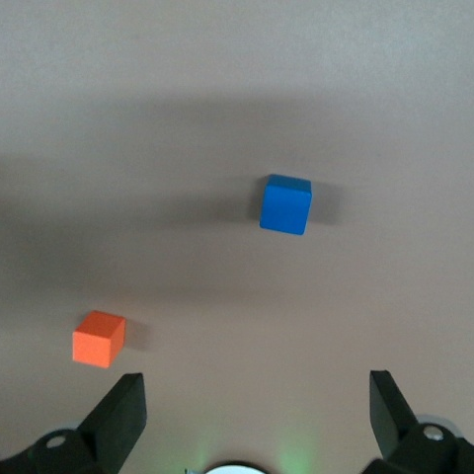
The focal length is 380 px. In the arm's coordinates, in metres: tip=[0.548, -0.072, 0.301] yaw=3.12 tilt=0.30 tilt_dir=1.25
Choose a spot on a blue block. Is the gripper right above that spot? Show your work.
Blue block: at (287, 195)
Going straight down, the gripper lands at: (291, 199)
Error right in the picture ≈ -0.004 m
Error up in the picture ≈ 0.005 m
Picture right, in the arm's axes = (cos(yaw), sin(yaw)) = (cos(3.12), sin(3.12)) = (-1.000, 0.022)
Picture up, in the arm's axes = (-sin(yaw), cos(yaw)) = (-0.022, -1.000)
Move = error right × picture right + error up × picture up = -0.004 × (-1.000, 0.022) + 0.005 × (-0.022, -1.000) = (0.004, -0.005) m
Goal = tip + move = (0.548, -0.072) + (0.004, -0.005) = (0.552, -0.077) m
Distance to move = √(0.004² + (-0.005)²) = 0.006 m
Lined up (within 0.02 m)? 0.006 < 0.02, so yes
